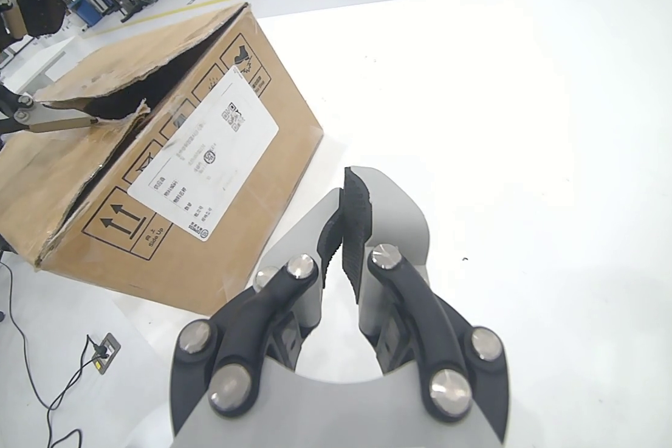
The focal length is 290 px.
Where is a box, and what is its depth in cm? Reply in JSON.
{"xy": [62, 195], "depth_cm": 17.5}
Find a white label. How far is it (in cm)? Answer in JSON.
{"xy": [191, 182], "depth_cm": 22.1}
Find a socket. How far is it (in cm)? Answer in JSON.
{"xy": [110, 342], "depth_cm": 108.2}
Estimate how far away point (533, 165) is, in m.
0.245
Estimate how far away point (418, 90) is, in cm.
34.5
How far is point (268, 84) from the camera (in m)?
0.270
